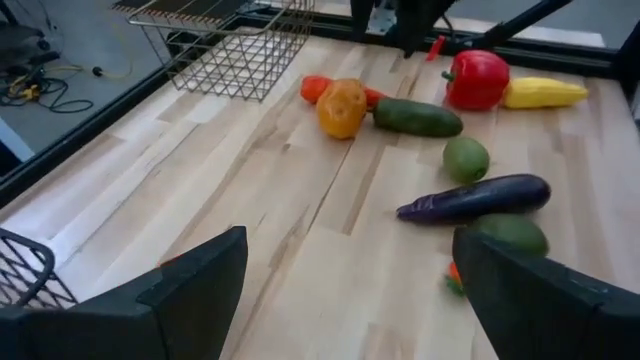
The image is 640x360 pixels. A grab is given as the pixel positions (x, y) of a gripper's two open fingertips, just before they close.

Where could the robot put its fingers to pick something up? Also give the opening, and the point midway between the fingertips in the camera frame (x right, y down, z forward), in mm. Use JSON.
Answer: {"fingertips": [[311, 106], [375, 114]], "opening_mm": 90, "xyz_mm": [28, -101, 451]}

